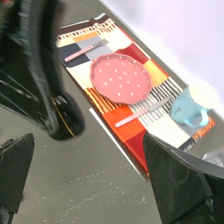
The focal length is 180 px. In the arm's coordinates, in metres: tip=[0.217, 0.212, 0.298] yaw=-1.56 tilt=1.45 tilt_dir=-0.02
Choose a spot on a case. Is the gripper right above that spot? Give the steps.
Case: pixel (67, 116)
Where the gripper would land: (58, 194)
Gap right in the picture ≈ -0.017 m (measured in the arm's xy plane; from this camera angle, the point appears right of the landing spot)
Gap up in the picture ≈ 0.029 m
Picture right, in the arm's axes = (cos(yaw), sin(yaw)) = (cos(-1.56), sin(-1.56)) = (0.011, -1.000)
Picture up, in the arm's axes = (-sin(yaw), cos(yaw)) = (1.000, 0.011)
Move = gap right × picture right + gap up × picture up = -0.017 × (0.011, -1.000) + 0.029 × (1.000, 0.011) = (0.029, 0.017) m
Goal = tip + move = (0.217, 0.212) + (0.029, 0.017) = (0.246, 0.229) m
Distance to move = √(0.029² + 0.017²) = 0.034 m
Lined up (within 0.02 m)? 0.034 ≥ 0.02, so no
